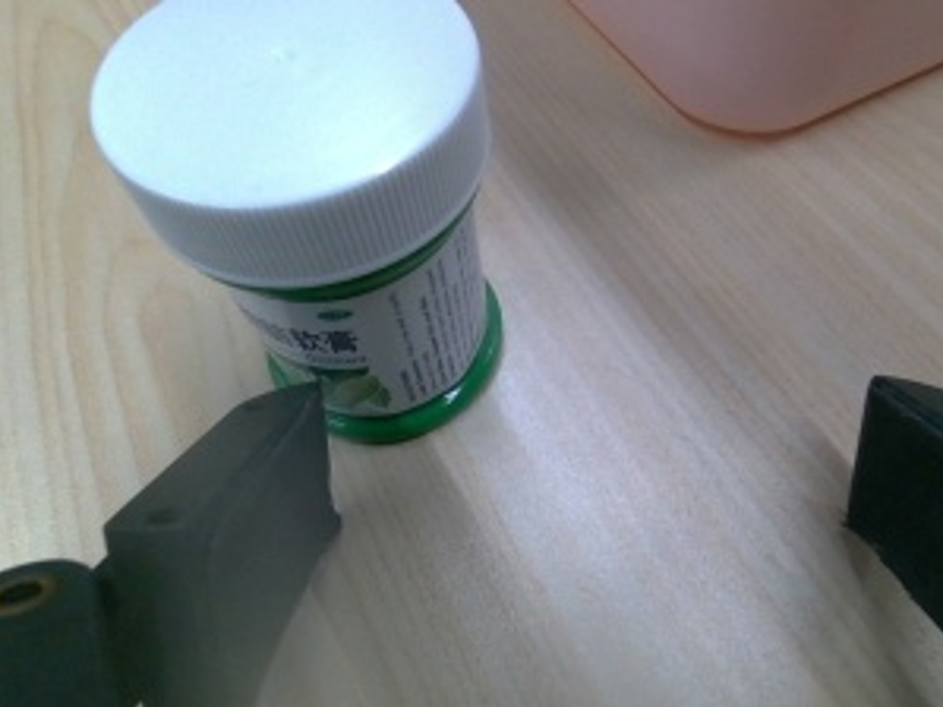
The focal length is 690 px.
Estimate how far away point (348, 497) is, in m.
0.11
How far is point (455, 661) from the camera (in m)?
0.09
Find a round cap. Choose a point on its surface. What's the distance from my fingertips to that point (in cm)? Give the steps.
Where the fingertips would meet: pixel (582, 418), depth: about 11.2 cm
Round cap: pixel (291, 112), depth: about 6.7 cm
Ahead = object depth - fingertip depth = 6.7 - 11.2 = -4.5 cm
Right of the fingertips: about -3.2 cm
Down from the fingertips: about -3.3 cm
Distance = sqrt(ahead^2 + right^2 + down^2) = sqrt((-4.5)^2 + (-3.2)^2 + (-3.3)^2) = 6.4 cm
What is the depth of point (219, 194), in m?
0.06
